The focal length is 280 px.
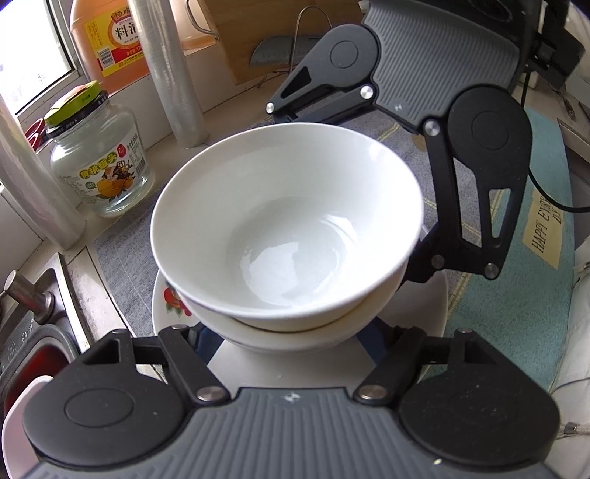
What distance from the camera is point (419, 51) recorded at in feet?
0.308

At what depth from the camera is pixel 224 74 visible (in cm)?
38.3

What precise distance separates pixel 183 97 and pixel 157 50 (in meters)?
0.075

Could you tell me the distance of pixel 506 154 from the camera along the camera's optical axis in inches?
3.33

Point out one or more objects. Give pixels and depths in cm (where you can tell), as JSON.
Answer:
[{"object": "orange bottle", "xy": [111, 37]}, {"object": "teal towel", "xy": [516, 276], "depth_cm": 18.2}, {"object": "plain white bowl", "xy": [288, 236], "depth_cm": 14.3}, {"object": "glass jar", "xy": [98, 162]}, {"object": "white plate", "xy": [431, 306]}]

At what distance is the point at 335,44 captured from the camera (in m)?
0.120

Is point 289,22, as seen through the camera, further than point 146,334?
Yes

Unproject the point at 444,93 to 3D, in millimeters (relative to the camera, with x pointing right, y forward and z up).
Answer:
(69, 95, 70)

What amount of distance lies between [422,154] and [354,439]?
1.026 ft

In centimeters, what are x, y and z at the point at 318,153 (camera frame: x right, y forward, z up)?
(1.4, 13.6, 4.9)

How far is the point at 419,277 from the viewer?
13.1 cm

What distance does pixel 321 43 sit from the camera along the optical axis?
4.94 inches

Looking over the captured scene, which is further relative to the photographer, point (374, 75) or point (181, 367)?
point (374, 75)

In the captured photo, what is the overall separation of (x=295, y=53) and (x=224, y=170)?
1.136 feet

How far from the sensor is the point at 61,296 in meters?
0.213

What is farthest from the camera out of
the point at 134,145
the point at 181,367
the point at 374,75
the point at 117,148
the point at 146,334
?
the point at 134,145

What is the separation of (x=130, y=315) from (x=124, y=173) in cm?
15.5

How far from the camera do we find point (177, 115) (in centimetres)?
30.1
